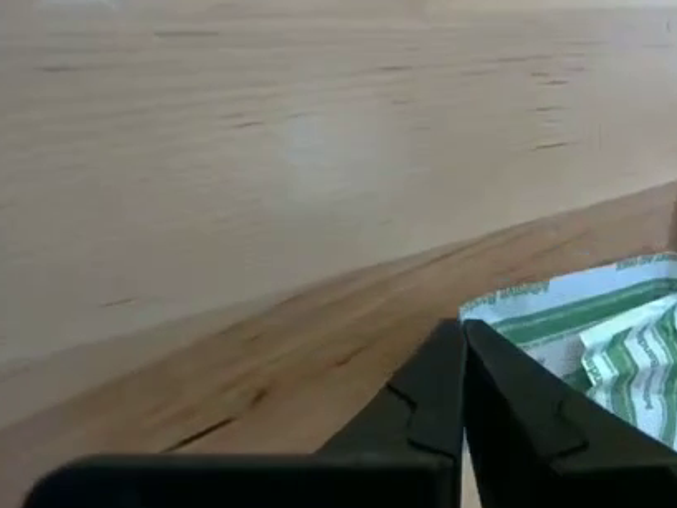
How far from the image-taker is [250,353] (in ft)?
0.28

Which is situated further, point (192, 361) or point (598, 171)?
point (598, 171)

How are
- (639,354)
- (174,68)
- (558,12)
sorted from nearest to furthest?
1. (174,68)
2. (558,12)
3. (639,354)

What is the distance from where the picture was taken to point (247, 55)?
0.245 feet

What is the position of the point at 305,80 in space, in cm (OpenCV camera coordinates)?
(-0.5, -2.5, 7.8)

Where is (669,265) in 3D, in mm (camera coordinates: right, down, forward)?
(83, 3, 125)

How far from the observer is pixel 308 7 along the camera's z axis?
0.248ft

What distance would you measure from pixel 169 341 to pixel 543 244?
0.07 m

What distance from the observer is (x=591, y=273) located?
0.372 feet

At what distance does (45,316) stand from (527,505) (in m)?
0.06

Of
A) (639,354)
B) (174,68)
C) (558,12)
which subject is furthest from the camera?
(639,354)

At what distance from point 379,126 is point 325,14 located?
1.8 cm

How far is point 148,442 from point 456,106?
7.1 cm

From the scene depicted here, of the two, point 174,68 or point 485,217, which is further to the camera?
point 485,217

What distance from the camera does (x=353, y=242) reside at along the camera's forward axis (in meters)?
0.09

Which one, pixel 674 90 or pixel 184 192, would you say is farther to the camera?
pixel 674 90

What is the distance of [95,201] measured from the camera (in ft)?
0.24

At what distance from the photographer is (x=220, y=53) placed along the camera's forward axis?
7.4 centimetres

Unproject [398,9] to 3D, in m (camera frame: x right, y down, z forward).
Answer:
(0.009, -0.037, 0.080)

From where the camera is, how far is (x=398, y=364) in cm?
9.7

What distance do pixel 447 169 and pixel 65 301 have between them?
60 millimetres

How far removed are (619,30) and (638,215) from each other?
0.135 feet

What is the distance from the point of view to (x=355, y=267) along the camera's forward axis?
0.09 m
